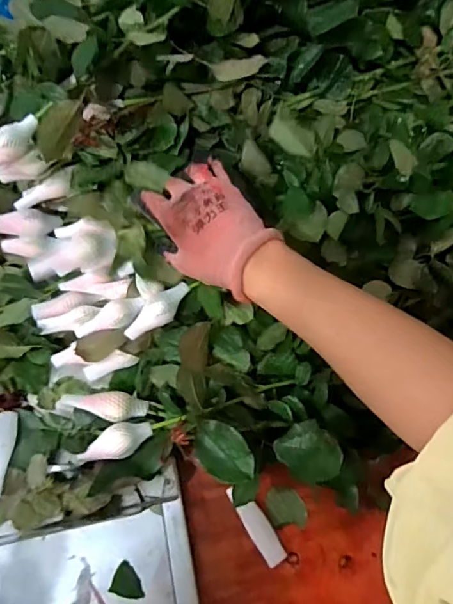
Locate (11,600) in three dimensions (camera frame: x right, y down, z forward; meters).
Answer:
(-0.215, 0.299, 0.463)

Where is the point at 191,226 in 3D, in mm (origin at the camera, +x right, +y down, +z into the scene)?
(-29, -62, 383)

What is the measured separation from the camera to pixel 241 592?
487 millimetres

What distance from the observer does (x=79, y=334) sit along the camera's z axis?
51.7 cm

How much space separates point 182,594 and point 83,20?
632 mm

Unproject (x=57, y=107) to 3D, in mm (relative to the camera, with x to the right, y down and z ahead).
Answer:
(-163, -187, 446)

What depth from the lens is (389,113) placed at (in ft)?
1.783

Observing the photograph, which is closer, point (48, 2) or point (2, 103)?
point (48, 2)

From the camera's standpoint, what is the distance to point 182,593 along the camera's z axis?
468 millimetres

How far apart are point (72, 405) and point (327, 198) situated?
358 mm

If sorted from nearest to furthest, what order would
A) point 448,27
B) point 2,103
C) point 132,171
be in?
point 132,171 → point 448,27 → point 2,103

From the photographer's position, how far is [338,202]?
493 mm

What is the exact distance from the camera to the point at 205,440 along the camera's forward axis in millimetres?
462

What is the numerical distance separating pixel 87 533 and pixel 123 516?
0.038 metres

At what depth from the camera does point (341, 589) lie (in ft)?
1.583

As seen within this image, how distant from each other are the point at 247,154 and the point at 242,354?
0.733 ft

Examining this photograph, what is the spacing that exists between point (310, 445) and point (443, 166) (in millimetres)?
344

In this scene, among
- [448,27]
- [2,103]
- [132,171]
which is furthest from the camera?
[2,103]

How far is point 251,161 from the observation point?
0.503m

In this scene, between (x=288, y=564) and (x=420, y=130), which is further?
(x=420, y=130)

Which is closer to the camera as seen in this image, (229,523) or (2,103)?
(229,523)

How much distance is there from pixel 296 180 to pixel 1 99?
403mm

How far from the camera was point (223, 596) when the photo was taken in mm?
484
